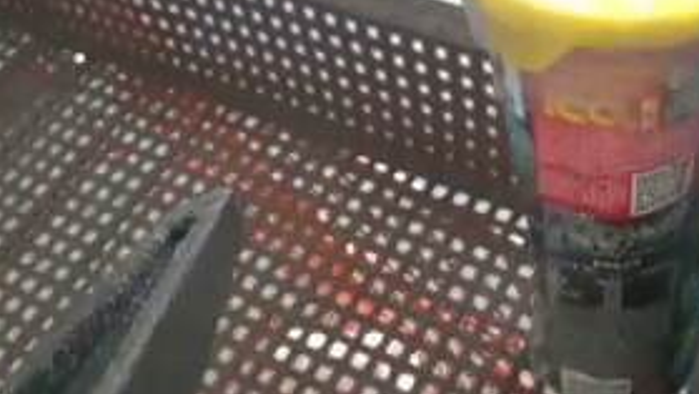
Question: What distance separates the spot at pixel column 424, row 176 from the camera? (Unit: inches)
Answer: 15.8

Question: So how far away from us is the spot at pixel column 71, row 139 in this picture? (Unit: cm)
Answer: 46.4

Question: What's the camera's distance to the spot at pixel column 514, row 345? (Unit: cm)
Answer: 34.5

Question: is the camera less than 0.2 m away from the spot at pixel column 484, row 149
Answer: Nope

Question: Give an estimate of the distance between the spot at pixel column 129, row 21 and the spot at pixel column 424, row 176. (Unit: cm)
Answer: 17.4

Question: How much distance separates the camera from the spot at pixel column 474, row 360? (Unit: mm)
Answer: 347

